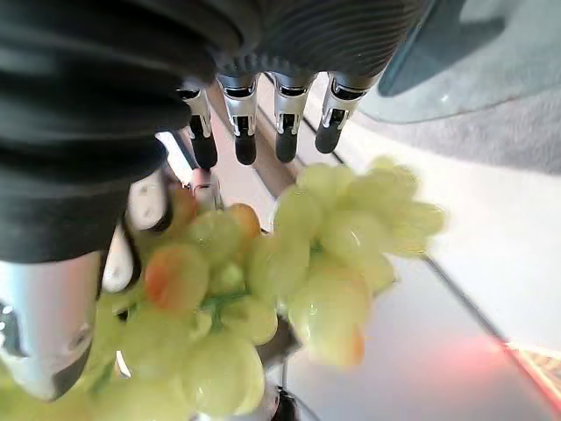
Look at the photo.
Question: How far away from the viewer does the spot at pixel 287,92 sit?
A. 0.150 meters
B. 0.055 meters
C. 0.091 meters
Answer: A

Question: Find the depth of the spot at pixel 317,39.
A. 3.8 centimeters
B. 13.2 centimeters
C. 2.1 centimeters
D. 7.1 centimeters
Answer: D

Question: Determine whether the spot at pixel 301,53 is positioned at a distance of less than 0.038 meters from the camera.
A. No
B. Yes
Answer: A

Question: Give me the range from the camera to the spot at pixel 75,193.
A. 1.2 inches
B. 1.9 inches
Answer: B

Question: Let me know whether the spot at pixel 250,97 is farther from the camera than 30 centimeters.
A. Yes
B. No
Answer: B

